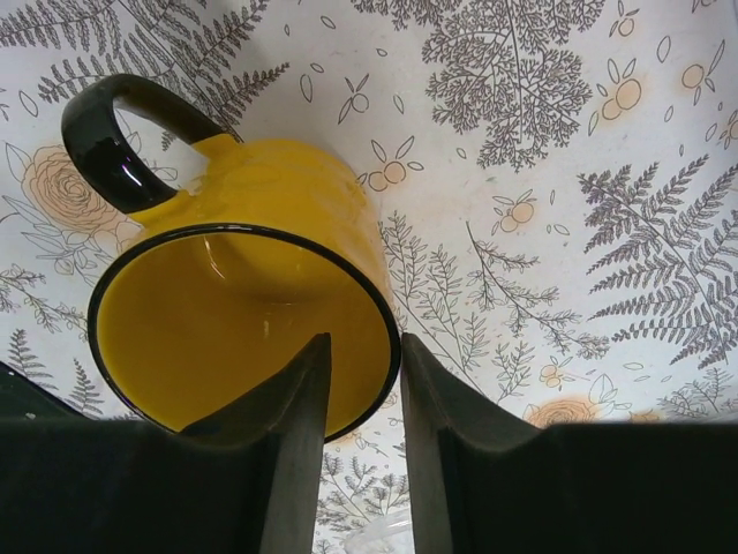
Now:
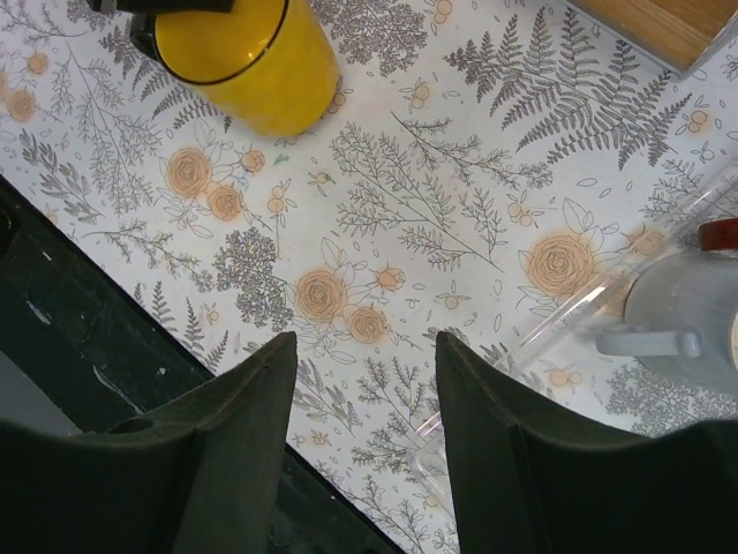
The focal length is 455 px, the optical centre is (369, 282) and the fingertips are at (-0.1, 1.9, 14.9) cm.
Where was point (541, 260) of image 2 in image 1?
[545, 415]
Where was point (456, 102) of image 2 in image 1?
[558, 241]
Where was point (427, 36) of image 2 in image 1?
[576, 131]
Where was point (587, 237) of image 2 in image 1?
[598, 407]
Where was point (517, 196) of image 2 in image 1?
[559, 360]
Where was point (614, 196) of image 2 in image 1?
[646, 383]
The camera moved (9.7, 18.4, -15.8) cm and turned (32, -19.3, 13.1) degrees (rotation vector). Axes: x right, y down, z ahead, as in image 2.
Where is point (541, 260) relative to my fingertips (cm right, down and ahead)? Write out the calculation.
Match in image 1: (545, 415)
Lens distortion: small
Without the rotation = (545, 415) rotated by (-32, 19.3, -13.1) degrees = (1015, 792)
Shift in y = 792 − 260 = 532 px
Pixels from centre = 792 − 282 = 510 px
Depth = (focal length × move down − pixels from centre × move ahead) / shift = (455 × 18.4 − 510 × (-15.8)) / 532 = (8372 − (-8058)) / 532 = 16430 / 532 = 30.9 cm
Right of the camera = (x − centre x) × depth / focal length = (541 − 369) × 30.9 / 455 = 11.7 cm
Down from the camera = (y − centre y) × depth / focal length = (260 − 282) × 30.9 / 455 = -1.5 cm
Offset = (right, down, depth) − fingertips = (11.7, -1.5, 30.9) − (-0.1, 1.9, 14.9) = (11.8, -3.4, 16.0) cm
Between the fingers? no
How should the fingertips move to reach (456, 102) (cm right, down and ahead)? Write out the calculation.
Match in image 1: (558, 241)
Lens distortion: small
Without the rotation = (558, 241) rotated by (-32, 19.3, -13.1) degrees = (825, 453)
Shift in x = 825 − 456 = 369 px
Pixels from centre = 825 − 369 = 456 px
Depth = (focal length × move right − pixels from centre × move ahead) / shift = (455 × 9.7 − 456 × (-15.8)) / 369 = (4413.5 − (-7204.8)) / 369 = 11618.3 / 369 = 31.5 cm
Right of the camera = (x − centre x) × depth / focal length = (456 − 369) × 31.5 / 455 = 6.0 cm
Down from the camera = (y − centre y) × depth / focal length = (102 − 282) × 31.5 / 455 = -12.5 cm
Offset = (right, down, depth) − fingertips = (6.0, -12.5, 31.5) − (-0.1, 1.9, 14.9) = (6.1, -14.4, 16.6) cm
Between the fingers? no
